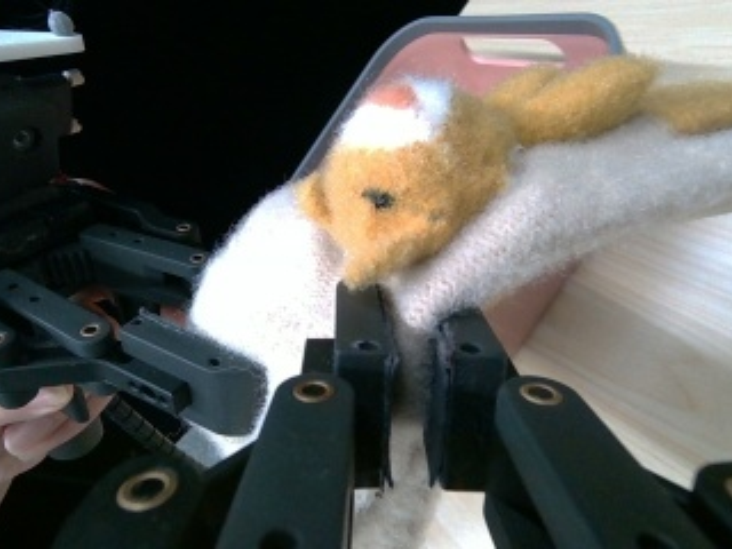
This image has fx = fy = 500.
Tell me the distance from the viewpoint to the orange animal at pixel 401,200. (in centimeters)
9.0 cm.

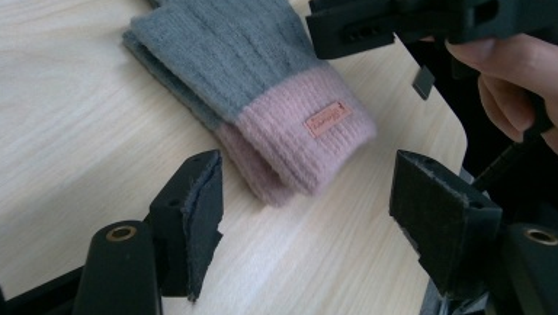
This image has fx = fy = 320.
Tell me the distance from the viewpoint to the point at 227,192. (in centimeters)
16.1 cm.

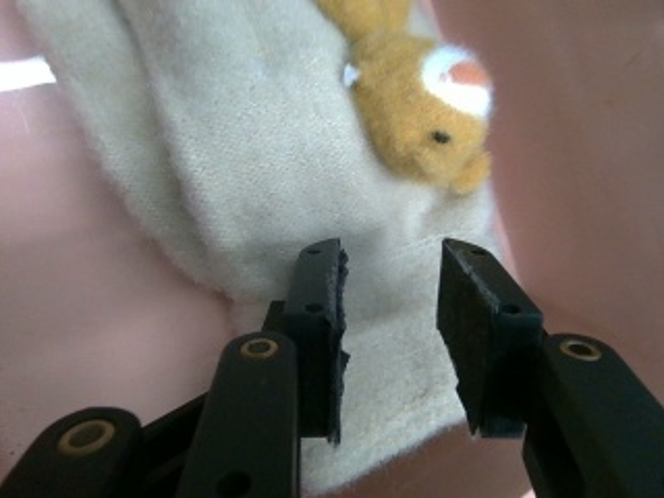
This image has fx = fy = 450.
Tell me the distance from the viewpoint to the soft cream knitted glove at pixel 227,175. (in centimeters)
9.8 cm.

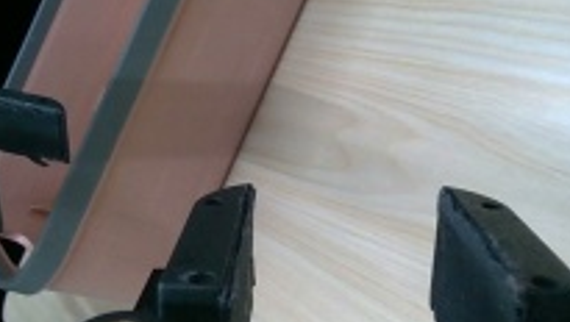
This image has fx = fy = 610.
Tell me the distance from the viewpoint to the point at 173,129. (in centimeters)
31.7 cm.

